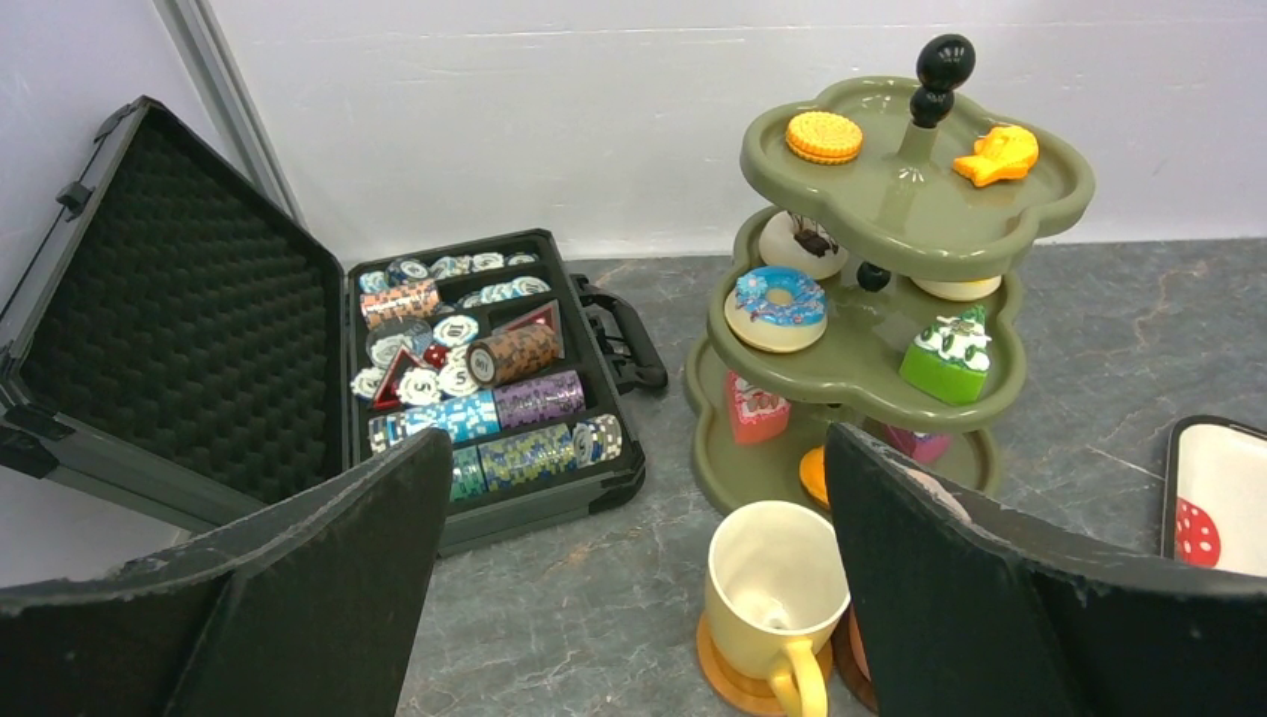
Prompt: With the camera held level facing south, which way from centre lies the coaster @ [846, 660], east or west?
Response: west

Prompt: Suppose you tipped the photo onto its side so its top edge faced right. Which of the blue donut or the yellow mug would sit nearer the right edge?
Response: the blue donut

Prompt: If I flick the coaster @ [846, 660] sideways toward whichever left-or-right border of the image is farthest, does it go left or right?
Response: left

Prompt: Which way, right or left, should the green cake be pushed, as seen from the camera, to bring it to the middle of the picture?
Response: left

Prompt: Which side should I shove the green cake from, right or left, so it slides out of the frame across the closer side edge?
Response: left

